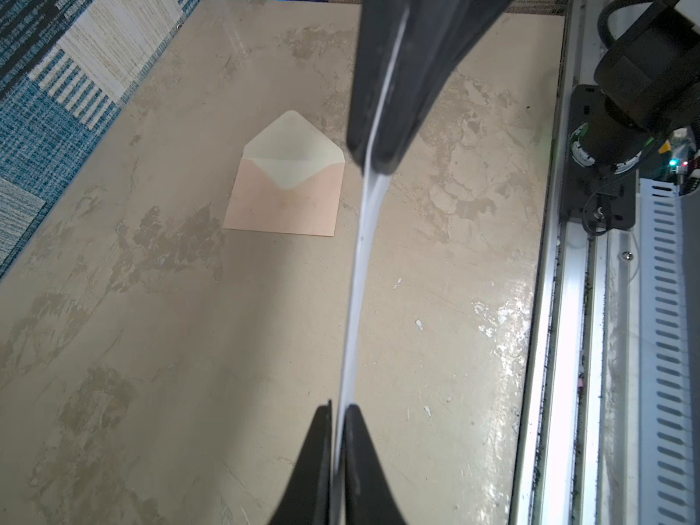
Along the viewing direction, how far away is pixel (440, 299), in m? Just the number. 0.341
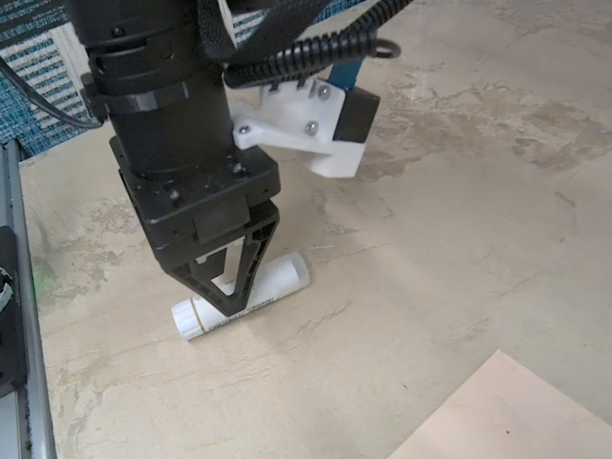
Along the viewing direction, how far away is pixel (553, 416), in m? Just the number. 0.222
